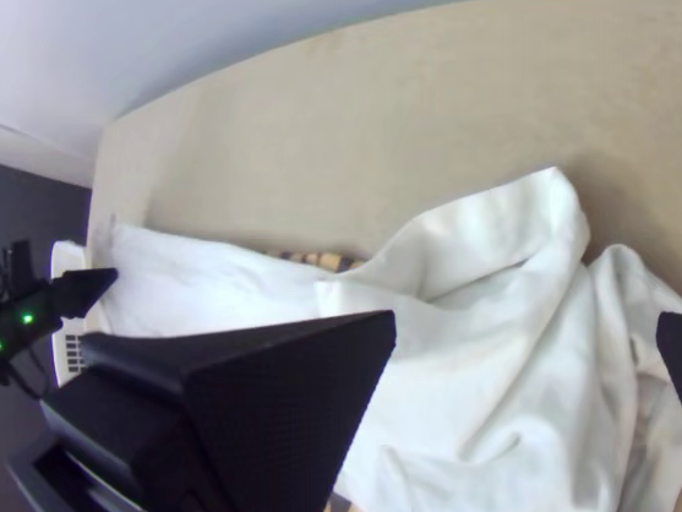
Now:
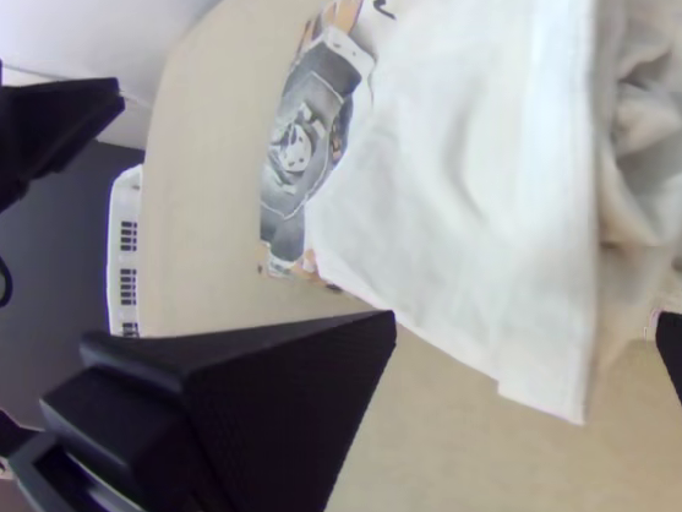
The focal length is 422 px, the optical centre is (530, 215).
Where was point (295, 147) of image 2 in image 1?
hidden
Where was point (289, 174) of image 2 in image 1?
hidden
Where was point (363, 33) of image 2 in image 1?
hidden
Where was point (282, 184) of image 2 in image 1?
hidden
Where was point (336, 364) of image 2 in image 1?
on the gripper
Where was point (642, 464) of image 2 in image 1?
out of view
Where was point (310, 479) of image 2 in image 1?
on the gripper
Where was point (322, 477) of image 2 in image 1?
on the gripper
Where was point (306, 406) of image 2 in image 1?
on the gripper
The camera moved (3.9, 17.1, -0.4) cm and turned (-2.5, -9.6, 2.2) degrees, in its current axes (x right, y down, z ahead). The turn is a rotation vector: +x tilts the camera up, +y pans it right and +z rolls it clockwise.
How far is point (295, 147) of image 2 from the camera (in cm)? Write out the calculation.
Match in image 1: hidden, so can't triangulate
Estimated depth ≈ 22.7 cm
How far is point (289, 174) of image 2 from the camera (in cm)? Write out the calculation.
Match in image 1: hidden, so can't triangulate
Estimated depth ≈ 23.2 cm
